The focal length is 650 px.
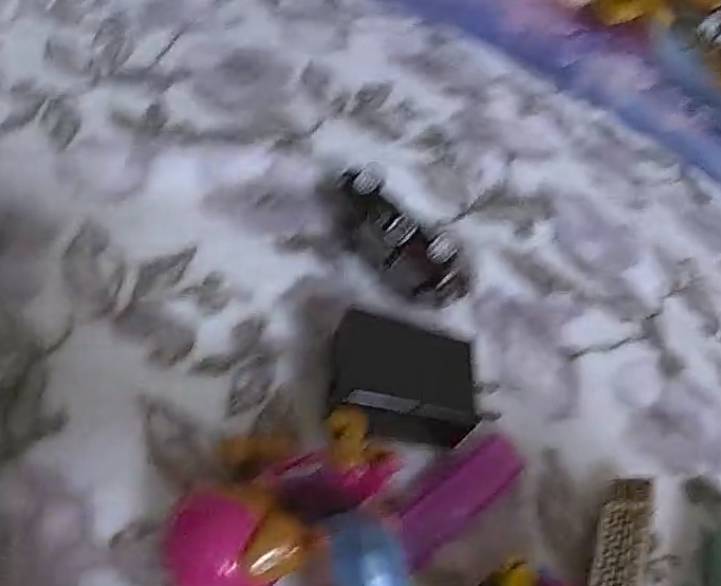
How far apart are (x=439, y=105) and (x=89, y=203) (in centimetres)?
21.7

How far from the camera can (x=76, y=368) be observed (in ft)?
0.720

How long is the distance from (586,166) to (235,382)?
27.3cm

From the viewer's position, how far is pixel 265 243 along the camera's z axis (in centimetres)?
28.0

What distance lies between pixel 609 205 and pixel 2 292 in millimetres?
328

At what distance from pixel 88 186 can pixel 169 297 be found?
71mm

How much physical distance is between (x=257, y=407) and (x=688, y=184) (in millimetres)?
365

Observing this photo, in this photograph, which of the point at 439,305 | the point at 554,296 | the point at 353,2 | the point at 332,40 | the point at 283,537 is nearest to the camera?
the point at 283,537

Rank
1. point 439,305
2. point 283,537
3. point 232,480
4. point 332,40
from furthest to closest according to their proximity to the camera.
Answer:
point 332,40
point 439,305
point 232,480
point 283,537

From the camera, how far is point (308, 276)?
27.6 centimetres

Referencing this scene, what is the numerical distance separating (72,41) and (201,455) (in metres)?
0.277

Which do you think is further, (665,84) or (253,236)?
(665,84)

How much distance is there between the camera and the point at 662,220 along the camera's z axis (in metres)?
0.385

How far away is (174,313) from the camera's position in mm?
246

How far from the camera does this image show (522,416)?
262 mm

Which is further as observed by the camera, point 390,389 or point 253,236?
point 253,236

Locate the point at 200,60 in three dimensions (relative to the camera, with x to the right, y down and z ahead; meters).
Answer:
(-0.088, -0.140, 0.358)

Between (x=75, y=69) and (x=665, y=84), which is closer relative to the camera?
(x=75, y=69)

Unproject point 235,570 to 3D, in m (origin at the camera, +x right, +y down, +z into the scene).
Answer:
(-0.033, 0.075, 0.163)

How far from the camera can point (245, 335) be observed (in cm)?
24.8

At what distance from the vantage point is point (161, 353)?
23.3 cm

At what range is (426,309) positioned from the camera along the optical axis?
0.922ft

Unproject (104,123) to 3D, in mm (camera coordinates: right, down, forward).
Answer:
(-125, -91, 305)
